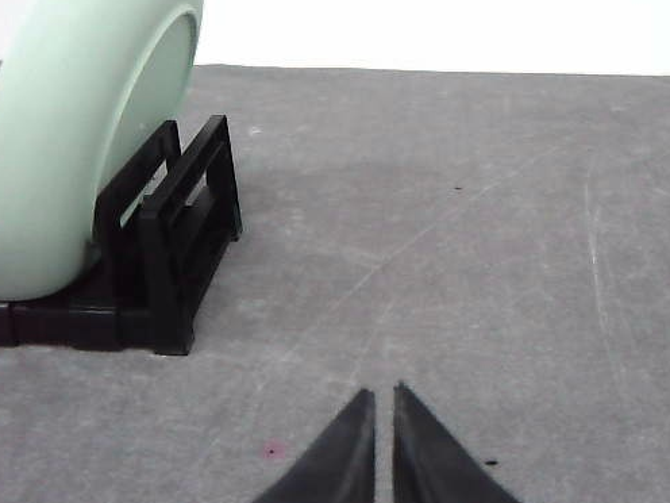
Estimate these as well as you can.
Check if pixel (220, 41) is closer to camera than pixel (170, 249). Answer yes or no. No.
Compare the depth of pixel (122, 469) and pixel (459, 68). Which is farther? Pixel (459, 68) is farther.
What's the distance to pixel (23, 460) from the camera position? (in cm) It's about 25.4 cm away.
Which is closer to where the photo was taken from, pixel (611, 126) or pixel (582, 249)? Looks like pixel (582, 249).
